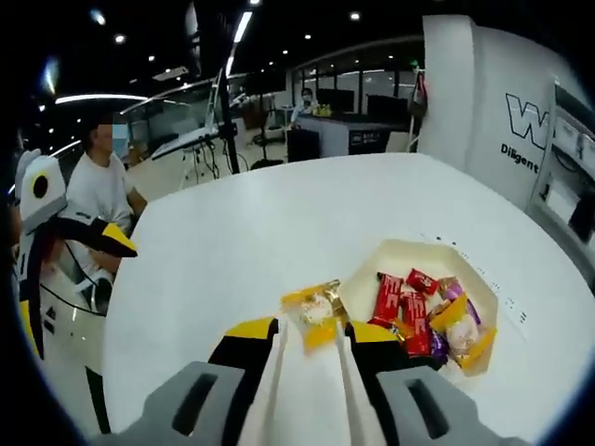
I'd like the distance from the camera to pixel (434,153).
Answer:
~6.3 feet
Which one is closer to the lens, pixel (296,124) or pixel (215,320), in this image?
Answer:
pixel (215,320)
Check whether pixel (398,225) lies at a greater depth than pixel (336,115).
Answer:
no
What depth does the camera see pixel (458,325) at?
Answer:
~0.4 feet
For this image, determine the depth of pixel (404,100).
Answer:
~7.4 feet
